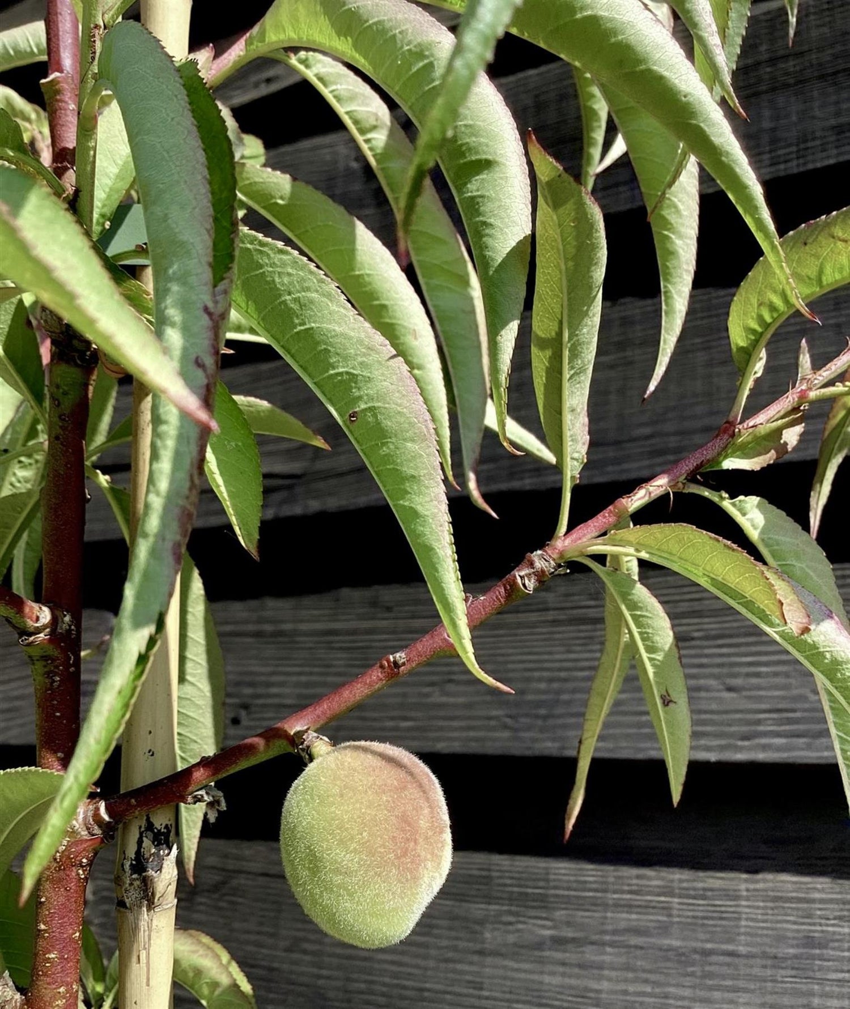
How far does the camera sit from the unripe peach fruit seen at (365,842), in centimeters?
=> 30.0 cm.
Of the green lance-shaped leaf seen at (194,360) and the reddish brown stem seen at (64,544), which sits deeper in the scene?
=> The reddish brown stem.
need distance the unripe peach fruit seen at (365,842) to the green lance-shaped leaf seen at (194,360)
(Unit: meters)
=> 0.128 m.
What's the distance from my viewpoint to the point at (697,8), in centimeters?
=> 26.1 cm.
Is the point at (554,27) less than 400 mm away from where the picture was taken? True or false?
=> True.
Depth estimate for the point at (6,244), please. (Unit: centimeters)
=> 20.1 cm.
